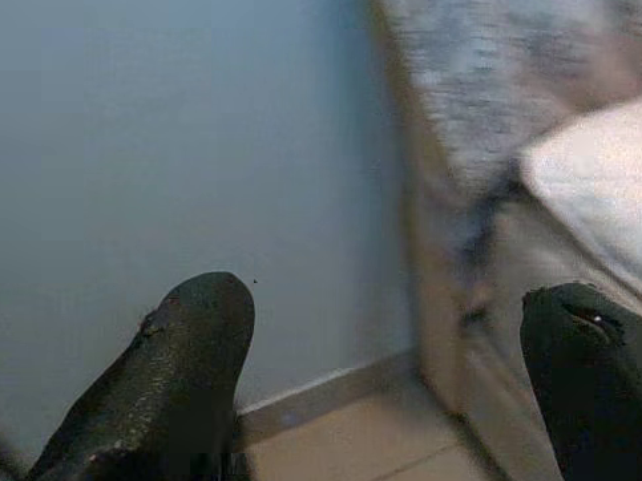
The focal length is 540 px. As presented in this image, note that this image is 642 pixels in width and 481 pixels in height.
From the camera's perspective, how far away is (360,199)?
889 mm

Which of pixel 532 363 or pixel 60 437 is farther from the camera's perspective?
pixel 532 363

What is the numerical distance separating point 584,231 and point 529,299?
1.785 feet

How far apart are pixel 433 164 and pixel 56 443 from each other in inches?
25.14

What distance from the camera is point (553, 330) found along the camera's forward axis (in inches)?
3.42

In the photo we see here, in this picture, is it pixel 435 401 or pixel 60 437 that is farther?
pixel 435 401

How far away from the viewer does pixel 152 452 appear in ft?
0.200

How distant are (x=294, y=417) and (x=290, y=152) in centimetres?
50.3

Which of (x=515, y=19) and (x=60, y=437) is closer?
(x=60, y=437)

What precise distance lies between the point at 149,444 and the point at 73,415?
0.011 m

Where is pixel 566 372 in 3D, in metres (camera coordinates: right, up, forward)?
(0.037, -0.020, 0.081)

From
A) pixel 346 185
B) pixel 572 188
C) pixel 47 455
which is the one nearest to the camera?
pixel 47 455

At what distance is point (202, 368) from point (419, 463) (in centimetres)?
96.1

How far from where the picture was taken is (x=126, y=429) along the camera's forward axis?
62 millimetres

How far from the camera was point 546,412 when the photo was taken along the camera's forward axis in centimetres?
8.7

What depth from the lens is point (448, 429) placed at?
97.8 centimetres

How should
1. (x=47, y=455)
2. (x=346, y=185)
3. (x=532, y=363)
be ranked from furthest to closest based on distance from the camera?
1. (x=346, y=185)
2. (x=532, y=363)
3. (x=47, y=455)

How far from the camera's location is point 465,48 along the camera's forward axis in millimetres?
639

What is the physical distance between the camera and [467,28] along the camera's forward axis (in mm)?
639

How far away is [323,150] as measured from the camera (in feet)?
2.752

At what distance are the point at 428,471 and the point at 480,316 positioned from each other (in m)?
0.306

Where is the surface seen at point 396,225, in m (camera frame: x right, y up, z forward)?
(0.128, 0.023, 0.926)

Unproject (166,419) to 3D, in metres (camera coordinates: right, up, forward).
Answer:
(-0.018, -0.021, 0.064)
